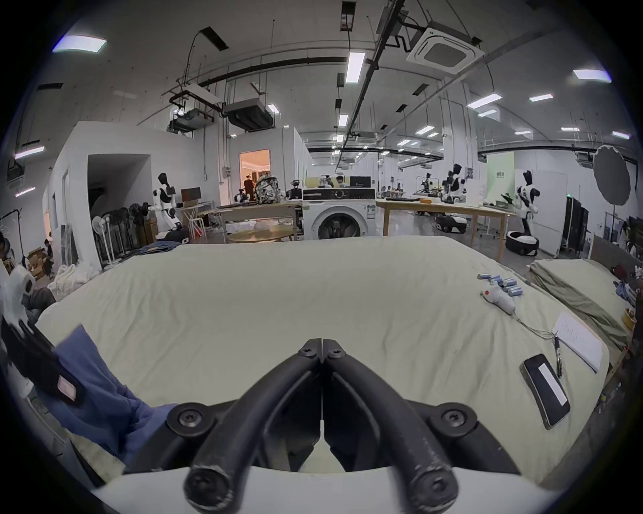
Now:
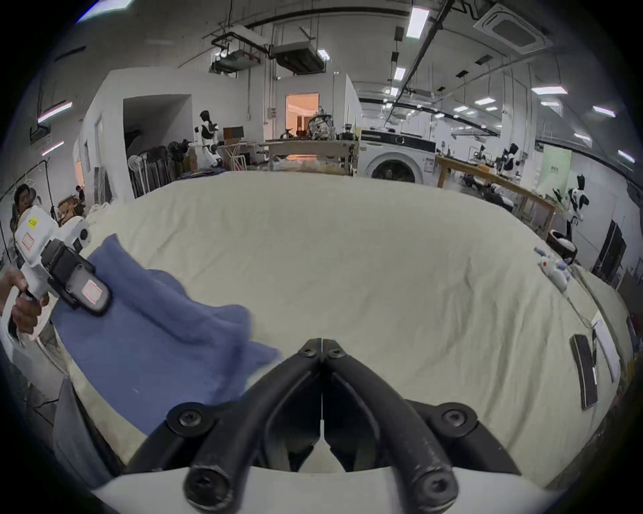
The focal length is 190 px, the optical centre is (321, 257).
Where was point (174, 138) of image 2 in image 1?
[135, 199]
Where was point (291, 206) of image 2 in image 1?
[230, 291]
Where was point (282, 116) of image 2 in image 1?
[236, 175]
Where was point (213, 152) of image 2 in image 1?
[172, 215]
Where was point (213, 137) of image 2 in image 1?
[171, 200]
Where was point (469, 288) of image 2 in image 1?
[386, 354]
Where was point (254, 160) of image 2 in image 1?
[213, 221]
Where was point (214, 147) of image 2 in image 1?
[173, 210]
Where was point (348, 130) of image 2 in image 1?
[296, 185]
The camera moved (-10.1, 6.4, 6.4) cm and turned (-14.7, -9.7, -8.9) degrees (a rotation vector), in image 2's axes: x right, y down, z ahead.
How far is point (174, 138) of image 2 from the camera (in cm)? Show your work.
Match in image 1: (135, 199)
Lens distortion: too large to triangulate
Depth ≈ 346.9 cm
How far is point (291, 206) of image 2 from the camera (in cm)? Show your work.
Match in image 1: (230, 291)
Lens distortion: too large to triangulate
Depth ≈ 50.6 cm
